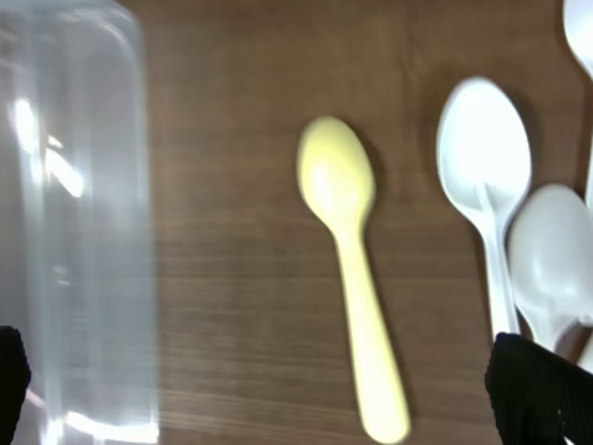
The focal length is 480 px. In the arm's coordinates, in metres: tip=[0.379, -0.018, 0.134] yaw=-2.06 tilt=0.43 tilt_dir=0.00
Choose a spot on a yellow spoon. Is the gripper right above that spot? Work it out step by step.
Yellow spoon: at (337, 184)
Spot straight below the gripper: (319, 235)
Offset right in the picture ≈ 0.009 m
Offset up in the picture ≈ 0.026 m
Picture right, in the arm's axes = (cos(yaw), sin(yaw)) = (cos(-2.06), sin(-2.06)) = (-0.470, -0.883)
Picture up, in the arm's axes = (-sin(yaw), cos(yaw)) = (0.883, -0.470)
Move = offset right × picture right + offset up × picture up = 0.009 × (-0.470, -0.883) + 0.026 × (0.883, -0.470) = (0.019, -0.020) m
New position = tip + move = (0.379, -0.018) + (0.019, -0.020) = (0.398, -0.038) m
Distance to move = √(0.019² + (-0.020)²) = 0.028 m
Lined up (within 0.02 m)? 0.028 ≥ 0.02, so no
